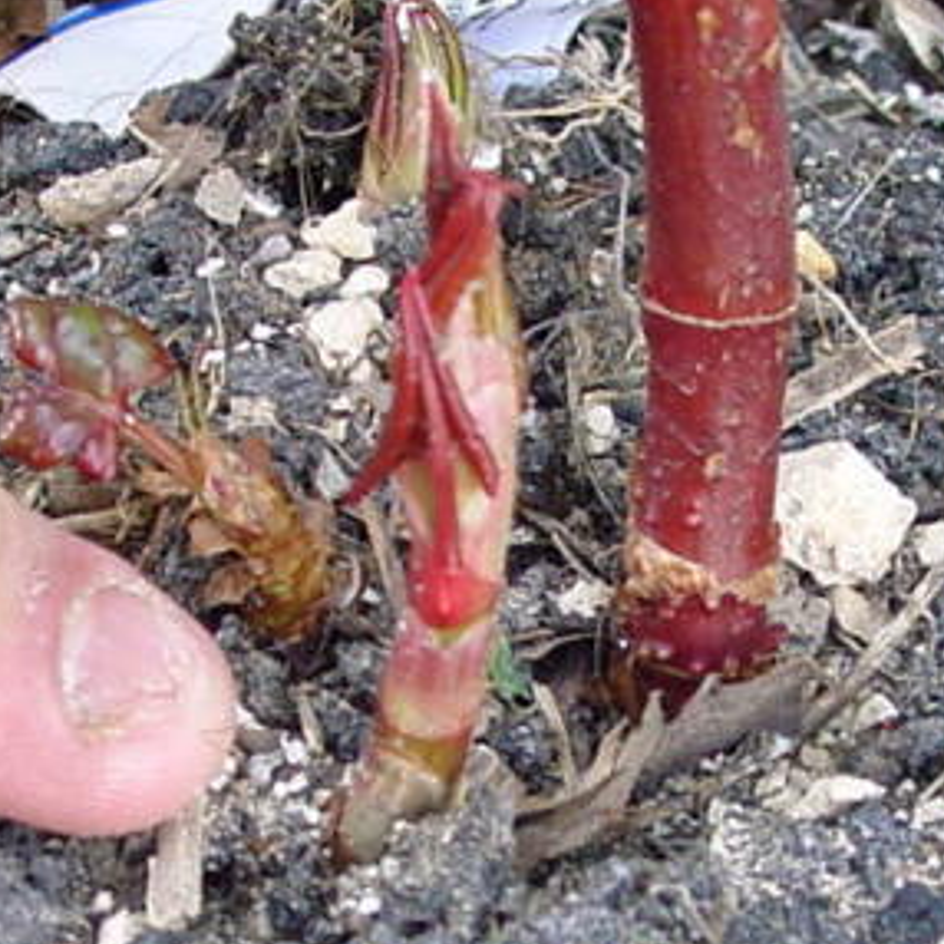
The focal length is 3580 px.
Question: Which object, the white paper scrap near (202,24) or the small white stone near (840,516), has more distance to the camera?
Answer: The white paper scrap.

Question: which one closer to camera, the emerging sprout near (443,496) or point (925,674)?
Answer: The emerging sprout near (443,496).

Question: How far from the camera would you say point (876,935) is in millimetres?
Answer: 212 millimeters.

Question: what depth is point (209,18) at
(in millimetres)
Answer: 280 millimeters.

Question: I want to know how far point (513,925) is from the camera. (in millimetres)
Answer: 212 millimeters.

